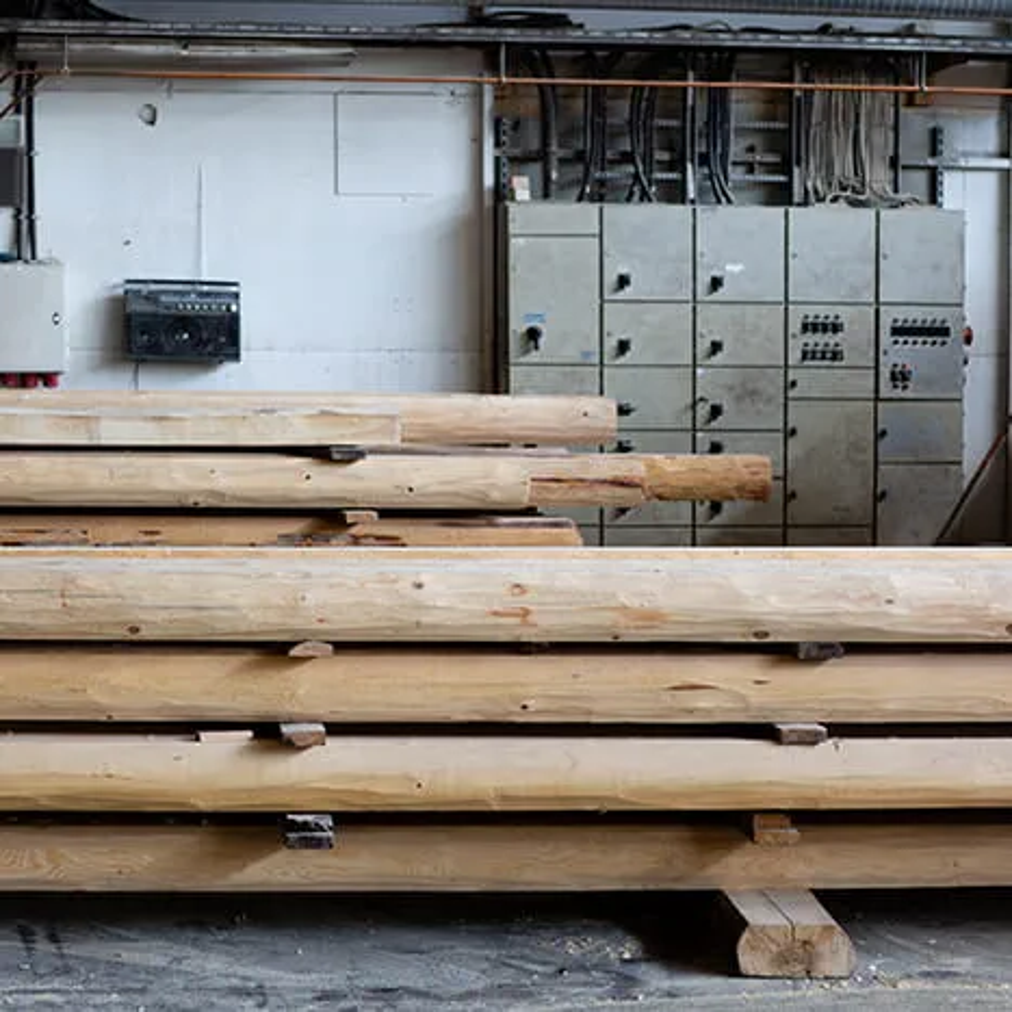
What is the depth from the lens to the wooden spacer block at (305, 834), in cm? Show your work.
Edges: (282, 831), (335, 831)
Real size parallel to the image plane ≈ 9.9 cm
Apparent size = 335 - 282 = 53 px
Focal length ≈ 1560 px
Distance = focal length * real size / apparent size = 1560 * 9.9 / 53 = 291.4 cm
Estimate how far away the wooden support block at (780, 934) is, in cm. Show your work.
Edges: (735, 946), (853, 946)
Real size parallel to the image plane ≈ 22.1 cm
Apparent size = 853 - 735 = 118 px
Distance = focal length * real size / apparent size = 1560 * 22.1 / 118 = 292.2 cm
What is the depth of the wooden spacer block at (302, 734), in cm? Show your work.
Edges: (279, 735), (327, 735)
Real size parallel to the image plane ≈ 8.9 cm
Apparent size = 327 - 279 = 48 px
Distance = focal length * real size / apparent size = 1560 * 8.9 / 48 = 289.2 cm
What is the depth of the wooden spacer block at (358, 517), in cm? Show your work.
Edges: (343, 518), (379, 515)
Real size parallel to the image plane ≈ 10.1 cm
Apparent size = sqrt((379 - 343)^2 + (518 - 515)^2) = 36 px
Distance = focal length * real size / apparent size = 1560 * 10.1 / 36 = 437.7 cm
